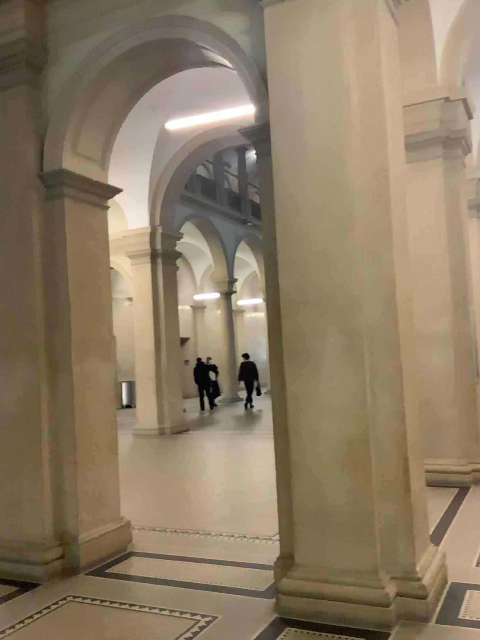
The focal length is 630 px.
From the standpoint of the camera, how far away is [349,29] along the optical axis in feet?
13.3

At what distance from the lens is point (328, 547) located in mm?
3853

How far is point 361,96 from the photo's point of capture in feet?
13.3

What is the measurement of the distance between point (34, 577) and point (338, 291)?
9.87ft

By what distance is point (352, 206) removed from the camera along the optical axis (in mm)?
3900

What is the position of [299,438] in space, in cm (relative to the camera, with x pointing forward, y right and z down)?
(397, 38, 75)

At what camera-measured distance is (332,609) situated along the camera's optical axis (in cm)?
372

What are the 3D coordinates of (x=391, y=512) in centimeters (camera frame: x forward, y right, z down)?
(386, 93, 119)

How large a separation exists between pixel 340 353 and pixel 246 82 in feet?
6.64

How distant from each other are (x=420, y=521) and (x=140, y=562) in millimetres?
2202

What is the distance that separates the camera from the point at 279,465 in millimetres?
4002

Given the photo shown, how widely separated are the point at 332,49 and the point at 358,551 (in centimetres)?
313

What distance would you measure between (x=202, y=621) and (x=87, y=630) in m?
0.69

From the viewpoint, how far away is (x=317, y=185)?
3.98 m

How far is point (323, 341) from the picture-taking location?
3.94 metres

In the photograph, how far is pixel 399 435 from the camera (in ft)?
12.8

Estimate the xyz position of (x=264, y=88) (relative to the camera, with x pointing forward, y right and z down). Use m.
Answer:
(4.30, 0.17, -1.58)

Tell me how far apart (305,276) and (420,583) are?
2.04 m
